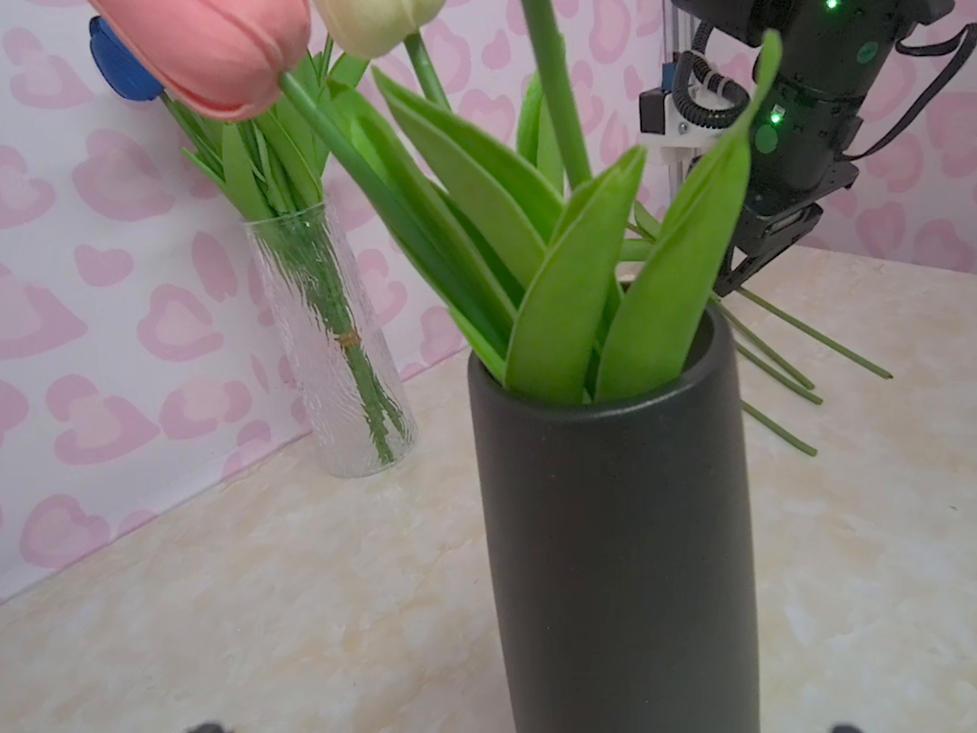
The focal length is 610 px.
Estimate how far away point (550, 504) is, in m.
0.15
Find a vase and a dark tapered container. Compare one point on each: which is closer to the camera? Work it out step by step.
Vase: at (334, 341), depth ~ 46.3 cm
Dark tapered container: at (611, 485), depth ~ 13.9 cm
Compare the depths: 13.9 < 46.3
Closer: dark tapered container
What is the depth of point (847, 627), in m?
0.32
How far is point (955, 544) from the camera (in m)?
0.34
